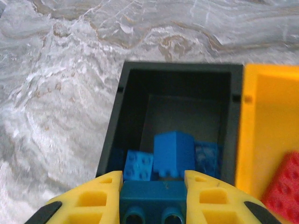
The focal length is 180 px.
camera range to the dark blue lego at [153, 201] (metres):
0.065
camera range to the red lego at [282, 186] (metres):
0.177
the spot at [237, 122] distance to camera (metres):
0.152
